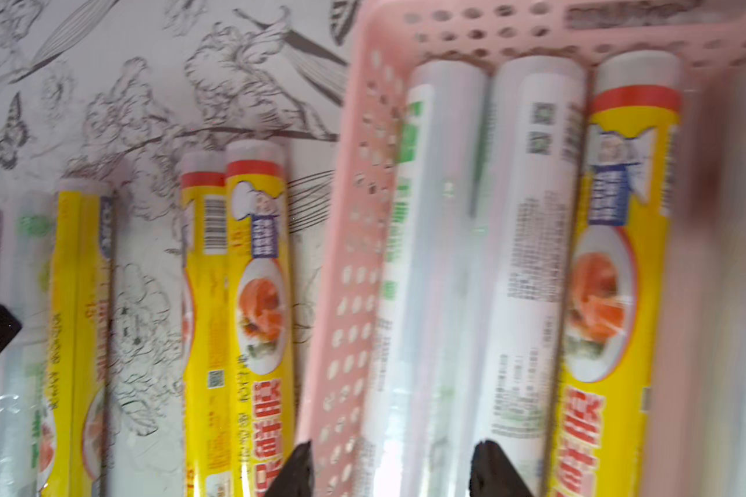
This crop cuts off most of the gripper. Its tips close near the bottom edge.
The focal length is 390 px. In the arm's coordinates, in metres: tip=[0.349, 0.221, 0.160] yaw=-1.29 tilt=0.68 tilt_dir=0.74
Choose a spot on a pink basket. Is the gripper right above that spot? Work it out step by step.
Pink basket: pixel (507, 22)
Where the gripper would land: (469, 384)
Gap right in the picture ≈ 0.024 m
Gap up in the picture ≈ 0.159 m
Picture right, in the arm's axes = (cos(yaw), sin(yaw)) = (cos(-1.29), sin(-1.29)) = (0.277, -0.961)
Picture up, in the arm's axes = (-sin(yaw), cos(yaw)) = (0.961, 0.277)
Move = gap right × picture right + gap up × picture up = 0.024 × (0.277, -0.961) + 0.159 × (0.961, 0.277) = (0.159, 0.021) m
Target = tip + move = (0.349, 0.221) + (0.159, 0.021) = (0.508, 0.242) m
Length of the move = √(0.159² + 0.021²) = 0.160 m
Lined up (within 0.02 m)? 0.160 ≥ 0.02, so no
